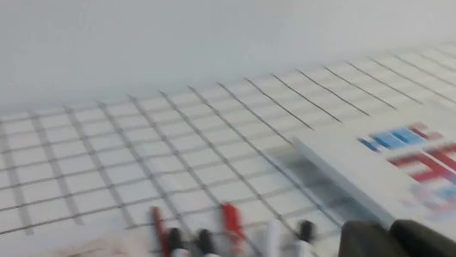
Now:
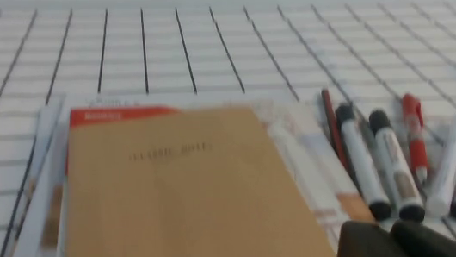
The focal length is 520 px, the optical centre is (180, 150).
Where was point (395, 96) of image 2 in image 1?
[217, 203]
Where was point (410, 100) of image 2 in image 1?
[230, 211]
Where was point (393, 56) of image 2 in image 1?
[211, 152]
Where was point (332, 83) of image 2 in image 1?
[160, 196]
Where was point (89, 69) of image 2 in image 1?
out of view
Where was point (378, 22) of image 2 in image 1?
[194, 111]
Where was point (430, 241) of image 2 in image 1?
on the gripper
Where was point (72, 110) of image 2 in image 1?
out of view
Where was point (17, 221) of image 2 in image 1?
out of view
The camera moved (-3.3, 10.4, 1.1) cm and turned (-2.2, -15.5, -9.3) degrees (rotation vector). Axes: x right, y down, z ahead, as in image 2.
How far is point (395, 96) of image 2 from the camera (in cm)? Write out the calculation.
Match in image 1: (217, 203)
Lens distortion: small
Without the rotation = (217, 203) rotated by (2.2, 15.5, 9.3) degrees = (356, 203)
Shift in y = 203 - 96 = 107 px
Pixels from centre = 203 - 150 = 53 px
Depth = (focal length × move down - pixels from centre × move ahead) / shift = (520 × 10.4 - 53 × 1.1) / 107 = (5408 - 58.3) / 107 = 5349.7 / 107 = 50.0 cm
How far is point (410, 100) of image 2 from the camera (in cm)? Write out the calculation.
Match in image 1: (230, 211)
Lens distortion: small
Without the rotation = (230, 211) rotated by (2.2, 15.5, 9.3) degrees = (368, 214)
Shift in y = 214 - 100 = 114 px
Pixels from centre = 214 - 150 = 64 px
Depth = (focal length × move down - pixels from centre × move ahead) / shift = (520 × 10.4 - 64 × 1.1) / 114 = (5408 - 70.4) / 114 = 5337.6 / 114 = 46.8 cm
